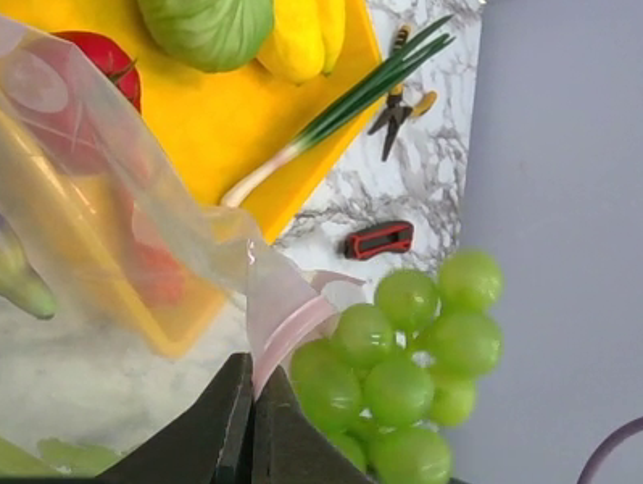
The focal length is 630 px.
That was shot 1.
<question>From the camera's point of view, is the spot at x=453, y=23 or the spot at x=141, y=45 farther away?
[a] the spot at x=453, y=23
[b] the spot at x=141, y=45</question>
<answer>[a] the spot at x=453, y=23</answer>
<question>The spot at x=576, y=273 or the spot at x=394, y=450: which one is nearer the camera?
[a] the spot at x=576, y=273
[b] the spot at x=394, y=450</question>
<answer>[b] the spot at x=394, y=450</answer>
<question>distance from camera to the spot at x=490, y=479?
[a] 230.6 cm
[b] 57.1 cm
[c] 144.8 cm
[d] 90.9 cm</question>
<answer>[d] 90.9 cm</answer>
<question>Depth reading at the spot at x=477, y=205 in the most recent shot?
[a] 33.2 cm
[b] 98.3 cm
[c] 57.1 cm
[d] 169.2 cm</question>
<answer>[b] 98.3 cm</answer>
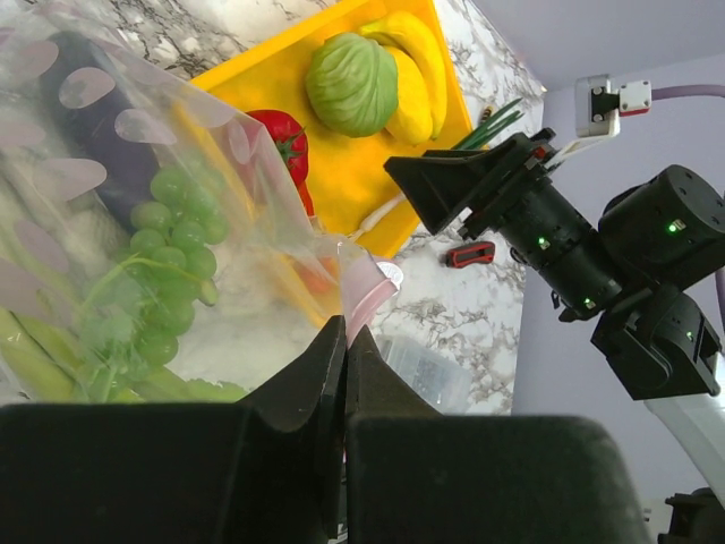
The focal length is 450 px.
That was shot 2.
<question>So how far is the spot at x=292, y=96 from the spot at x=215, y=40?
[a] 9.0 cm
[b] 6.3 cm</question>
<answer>[a] 9.0 cm</answer>
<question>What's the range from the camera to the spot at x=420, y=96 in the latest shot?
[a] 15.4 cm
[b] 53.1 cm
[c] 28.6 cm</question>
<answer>[b] 53.1 cm</answer>
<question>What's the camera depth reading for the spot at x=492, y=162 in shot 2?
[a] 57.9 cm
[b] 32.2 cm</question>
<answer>[b] 32.2 cm</answer>
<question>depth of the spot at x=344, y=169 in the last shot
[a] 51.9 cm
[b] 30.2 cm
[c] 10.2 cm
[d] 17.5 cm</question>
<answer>[a] 51.9 cm</answer>
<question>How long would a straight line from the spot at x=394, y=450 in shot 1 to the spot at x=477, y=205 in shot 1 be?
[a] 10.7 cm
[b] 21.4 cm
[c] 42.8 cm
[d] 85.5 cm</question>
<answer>[d] 85.5 cm</answer>
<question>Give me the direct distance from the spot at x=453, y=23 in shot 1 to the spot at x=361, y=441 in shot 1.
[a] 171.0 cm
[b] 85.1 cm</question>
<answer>[b] 85.1 cm</answer>
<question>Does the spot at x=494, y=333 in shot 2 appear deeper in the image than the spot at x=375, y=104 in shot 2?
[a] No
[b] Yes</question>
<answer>[b] Yes</answer>
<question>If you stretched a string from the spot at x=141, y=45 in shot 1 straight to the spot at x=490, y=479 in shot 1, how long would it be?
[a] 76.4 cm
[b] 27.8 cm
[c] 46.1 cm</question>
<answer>[a] 76.4 cm</answer>
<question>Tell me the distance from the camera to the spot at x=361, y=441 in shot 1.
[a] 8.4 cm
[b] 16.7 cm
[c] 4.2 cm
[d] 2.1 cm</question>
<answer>[b] 16.7 cm</answer>
